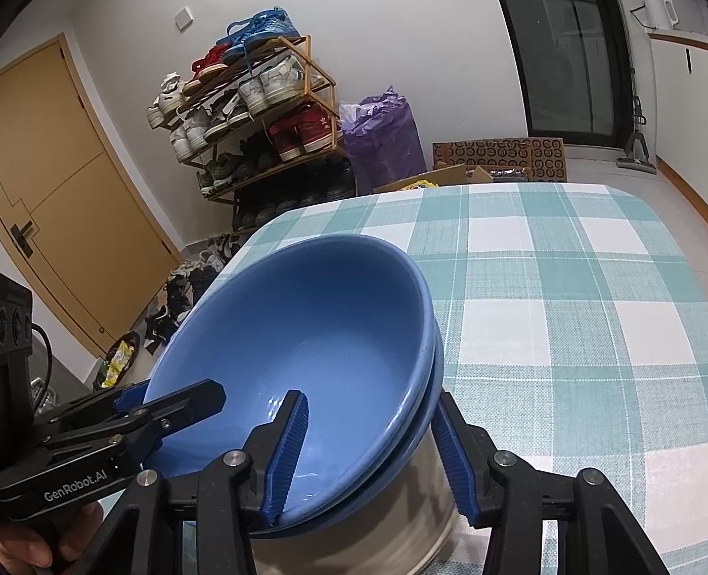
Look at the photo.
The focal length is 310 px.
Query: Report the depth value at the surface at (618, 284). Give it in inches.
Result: Looks like 8.7 inches.
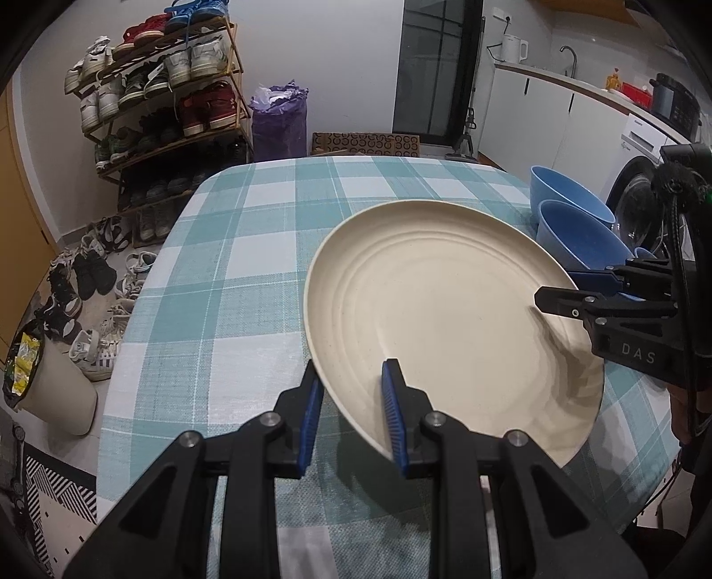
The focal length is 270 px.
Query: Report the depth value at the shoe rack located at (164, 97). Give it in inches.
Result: Looks like 25.2 inches.
